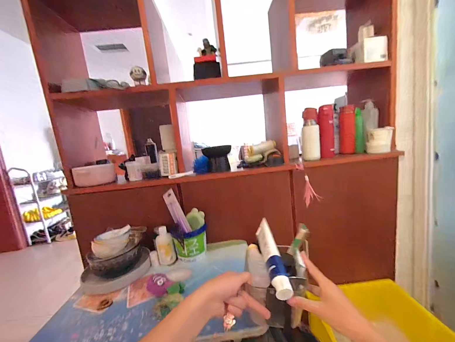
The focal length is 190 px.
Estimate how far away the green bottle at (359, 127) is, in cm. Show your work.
Edges: (359, 108), (360, 153)
True span across the line of sight ≈ 22.6 cm
Apparent span = sqrt((360 - 359)^2 + (153 - 108)^2) = 45 px
Depth = focal length * true span / apparent span = 190 * 22.6 / 45 = 95.4 cm
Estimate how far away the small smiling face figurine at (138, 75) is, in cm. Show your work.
Edges: (137, 65), (137, 85)
True span across the line of sight ≈ 8.0 cm
Apparent span = 85 - 65 = 20 px
Depth = focal length * true span / apparent span = 190 * 8.0 / 20 = 76.0 cm
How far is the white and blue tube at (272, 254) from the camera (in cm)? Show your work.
Edges: (260, 222), (287, 300)
True span across the line of sight ≈ 18.0 cm
Apparent span = sqrt((287 - 260)^2 + (300 - 222)^2) = 83 px
Depth = focal length * true span / apparent span = 190 * 18.0 / 83 = 41.2 cm
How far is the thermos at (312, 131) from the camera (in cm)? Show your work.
Edges: (309, 107), (311, 160)
True span across the line of sight ≈ 24.6 cm
Apparent span = sqrt((311 - 309)^2 + (160 - 107)^2) = 53 px
Depth = focal length * true span / apparent span = 190 * 24.6 / 53 = 88.2 cm
